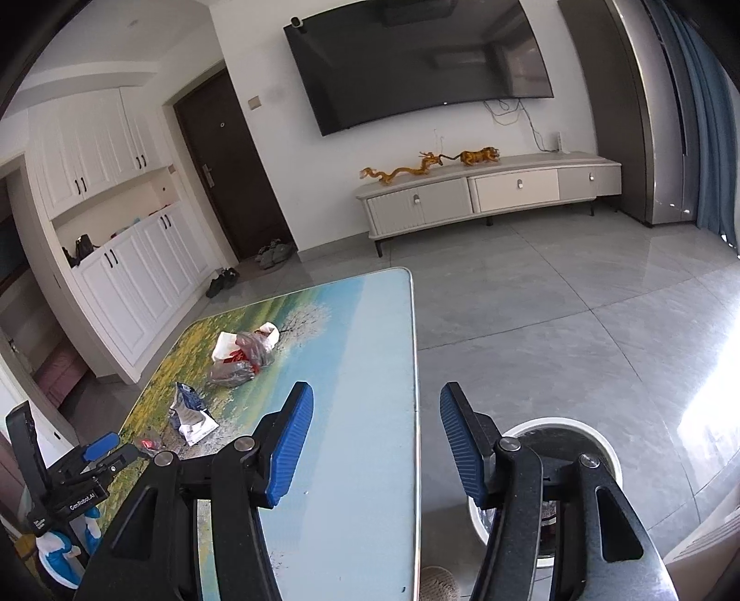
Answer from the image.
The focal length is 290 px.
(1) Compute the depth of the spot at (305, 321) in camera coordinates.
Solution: It's roughly 0.47 metres from the lens.
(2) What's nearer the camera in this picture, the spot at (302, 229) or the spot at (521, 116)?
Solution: Looks like the spot at (521, 116).
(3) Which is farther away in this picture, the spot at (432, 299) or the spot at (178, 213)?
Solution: That's the spot at (178, 213).
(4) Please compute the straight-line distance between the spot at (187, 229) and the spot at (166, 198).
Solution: Straight line: 0.46 metres.
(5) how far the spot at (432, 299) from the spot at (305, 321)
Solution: Best guess: 0.83 metres.
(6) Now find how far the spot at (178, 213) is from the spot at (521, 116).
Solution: About 2.96 metres, straight-line.
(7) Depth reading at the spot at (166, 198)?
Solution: Depth: 2.11 metres.
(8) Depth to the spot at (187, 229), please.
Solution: Around 2.24 metres.
